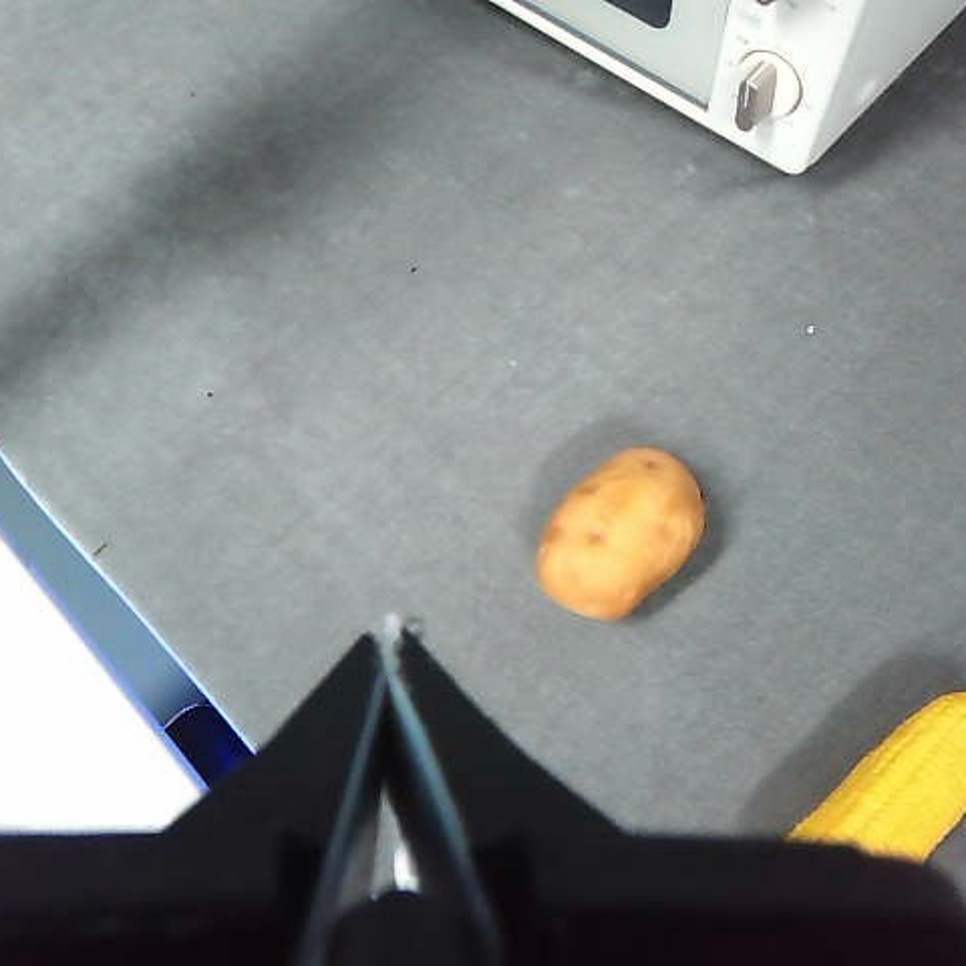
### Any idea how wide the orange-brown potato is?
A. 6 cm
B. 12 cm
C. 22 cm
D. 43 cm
A

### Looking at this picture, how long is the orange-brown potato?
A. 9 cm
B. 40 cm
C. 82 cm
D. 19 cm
A

